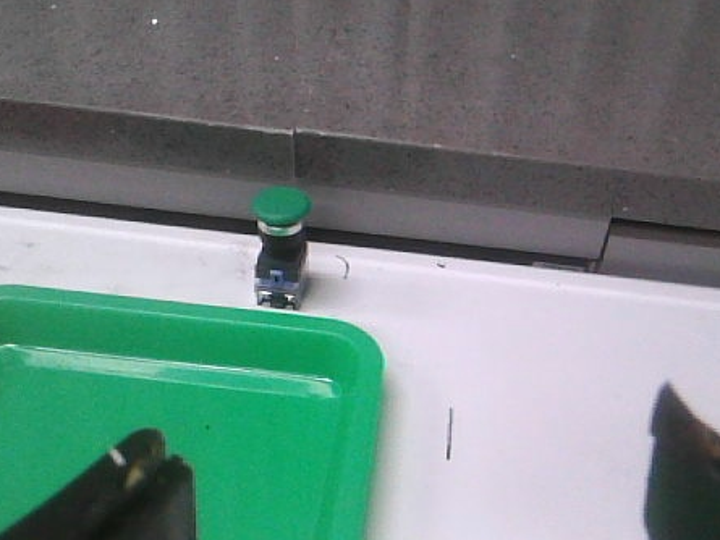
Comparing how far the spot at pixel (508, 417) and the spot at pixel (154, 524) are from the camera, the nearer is the spot at pixel (154, 524).
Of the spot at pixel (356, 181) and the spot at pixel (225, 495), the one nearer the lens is the spot at pixel (225, 495).
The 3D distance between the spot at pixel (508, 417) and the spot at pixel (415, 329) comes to 9.2 cm.
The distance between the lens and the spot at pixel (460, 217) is 57.6 cm.
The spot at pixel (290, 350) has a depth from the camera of 48.1 cm.
